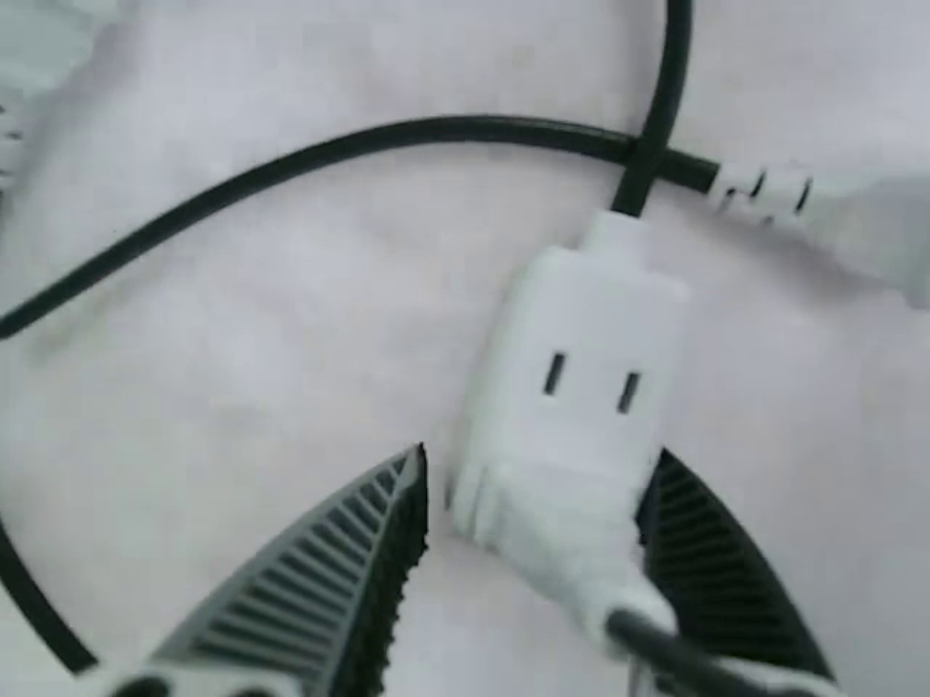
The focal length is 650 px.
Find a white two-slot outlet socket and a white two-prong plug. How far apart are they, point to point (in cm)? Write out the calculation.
White two-slot outlet socket: pixel (581, 400), depth ≈ 12.2 cm
White two-prong plug: pixel (850, 218), depth ≈ 11.5 cm
Difference in the image plane ≈ 5.6 cm
Depth difference = 12.2 − 11.5 = 0.7 cm
Straight-line distance = √(difference in the image plane² + depth difference²) = √(5.6² + 0.7²) = 5.6 cm
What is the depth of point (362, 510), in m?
0.105
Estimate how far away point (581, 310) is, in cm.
12.0
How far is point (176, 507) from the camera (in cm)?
13.8
